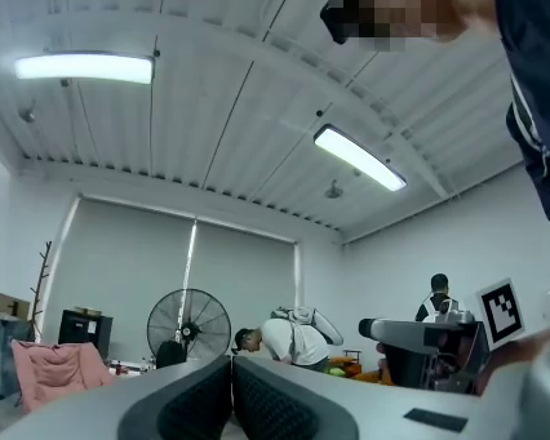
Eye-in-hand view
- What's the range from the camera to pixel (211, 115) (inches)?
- 70 in
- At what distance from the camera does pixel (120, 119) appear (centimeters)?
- 159 cm
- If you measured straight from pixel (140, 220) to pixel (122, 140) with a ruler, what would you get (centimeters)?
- 113 cm
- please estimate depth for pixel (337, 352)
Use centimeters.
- 290 cm
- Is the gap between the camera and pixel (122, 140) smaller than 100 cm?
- no
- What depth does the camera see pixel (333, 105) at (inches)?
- 68 in
